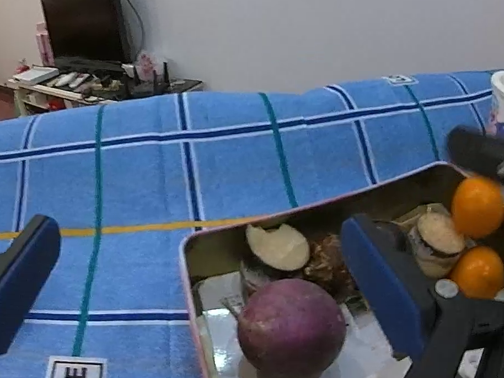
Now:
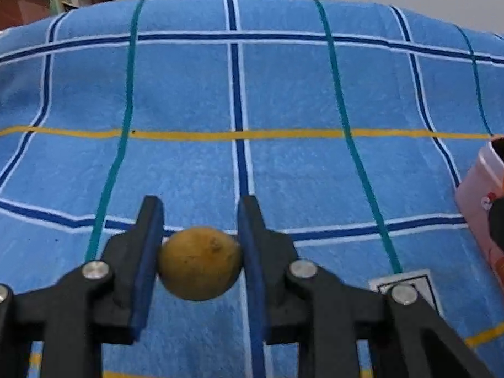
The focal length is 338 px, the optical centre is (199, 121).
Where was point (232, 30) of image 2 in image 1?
[26, 149]
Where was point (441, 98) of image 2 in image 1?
[222, 184]
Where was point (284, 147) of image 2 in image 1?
hidden
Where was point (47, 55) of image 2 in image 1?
out of view
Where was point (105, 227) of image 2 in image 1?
out of view
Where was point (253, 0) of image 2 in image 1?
[50, 119]
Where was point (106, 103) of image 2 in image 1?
out of view
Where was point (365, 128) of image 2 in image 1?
[118, 226]
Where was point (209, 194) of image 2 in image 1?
out of view
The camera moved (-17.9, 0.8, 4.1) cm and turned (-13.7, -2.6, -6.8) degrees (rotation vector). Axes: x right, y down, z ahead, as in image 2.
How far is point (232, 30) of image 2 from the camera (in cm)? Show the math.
Match in image 1: (26, 149)
Lens distortion: too large to triangulate
Estimated depth ~ 25.8 cm
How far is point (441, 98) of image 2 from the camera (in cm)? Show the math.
Match in image 1: (222, 184)
Lens distortion: too large to triangulate
Estimated depth ~ 23.5 cm
